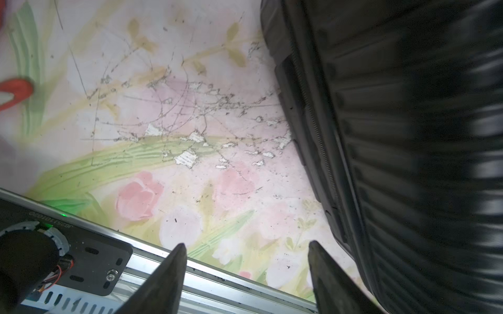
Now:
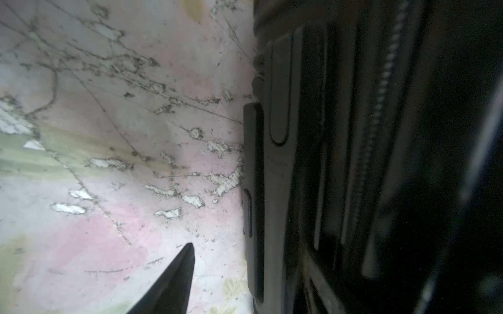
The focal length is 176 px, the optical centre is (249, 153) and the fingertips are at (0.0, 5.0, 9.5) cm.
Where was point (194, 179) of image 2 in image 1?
[265, 143]
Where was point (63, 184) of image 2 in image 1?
[216, 157]
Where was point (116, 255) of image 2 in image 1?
[242, 186]
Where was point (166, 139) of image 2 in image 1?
[246, 127]
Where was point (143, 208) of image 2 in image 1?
[246, 162]
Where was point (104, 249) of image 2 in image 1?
[237, 183]
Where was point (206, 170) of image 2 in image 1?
[270, 136]
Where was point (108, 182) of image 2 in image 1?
[230, 153]
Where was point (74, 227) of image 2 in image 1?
[224, 174]
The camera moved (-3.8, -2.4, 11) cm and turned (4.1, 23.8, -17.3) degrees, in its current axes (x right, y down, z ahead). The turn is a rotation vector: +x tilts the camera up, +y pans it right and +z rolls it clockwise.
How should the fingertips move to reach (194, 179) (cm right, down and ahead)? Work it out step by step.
In image 1: (265, 143)
Lens distortion: small, but non-square pixels can throw off triangulation
Depth by eye ≈ 13.8 cm
Right of the camera = (x - centre x) * depth / focal length = (194 - 249) * 13.8 / 176 = -4.3 cm
Down from the camera = (y - centre y) * depth / focal length = (179 - 153) * 13.8 / 176 = 2.0 cm
From the fingertips = (right, down, depth) - fingertips = (-4.3, 2.0, 13.8) - (0.0, 5.0, 9.5) = (-4.3, -3.0, 4.3) cm
Would closing now pinch that exact spot? no
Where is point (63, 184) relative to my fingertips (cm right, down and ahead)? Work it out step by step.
In image 1: (216, 157)
Lens distortion: small
Corrected for the turn = (216, 157) rotated by (-4.1, -23.8, 17.3) degrees = (128, 147)
Shift in x = 128 - 63 = 65 px
Pixels from centre = 128 - 249 = -121 px
Depth = (focal length * move right - pixels from centre * move ahead) / shift = (176 * (-3.8) - (-121) * 11) / 65 = (-668.8 - (-1331)) / 65 = 662.2 / 65 = 10.2 cm
Right of the camera = (x - centre x) * depth / focal length = (63 - 249) * 10.2 / 176 = -10.8 cm
Down from the camera = (y - centre y) * depth / focal length = (184 - 153) * 10.2 / 176 = 1.8 cm
From the fingertips = (right, down, depth) - fingertips = (-10.8, 1.8, 10.2) - (0.0, 5.0, 9.5) = (-10.8, -3.2, 0.7) cm
Would closing now pinch that exact spot? no
